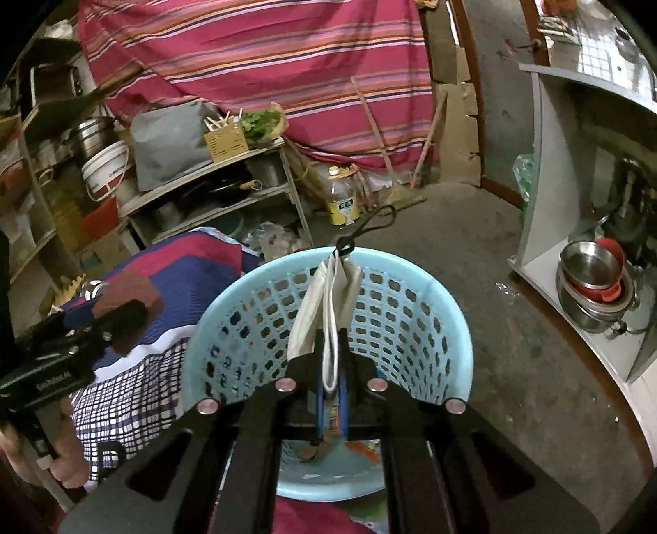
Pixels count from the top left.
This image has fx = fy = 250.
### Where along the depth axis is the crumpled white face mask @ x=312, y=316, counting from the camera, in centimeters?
12.5 cm.

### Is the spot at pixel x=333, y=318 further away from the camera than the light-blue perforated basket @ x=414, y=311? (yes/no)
No.

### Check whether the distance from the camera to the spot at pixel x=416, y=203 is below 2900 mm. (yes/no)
Yes.

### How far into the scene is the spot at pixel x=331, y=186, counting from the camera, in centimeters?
121.3 cm.

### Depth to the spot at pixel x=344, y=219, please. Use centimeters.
124.9 cm.

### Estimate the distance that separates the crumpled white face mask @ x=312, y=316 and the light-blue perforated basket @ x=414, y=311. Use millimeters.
162 mm.

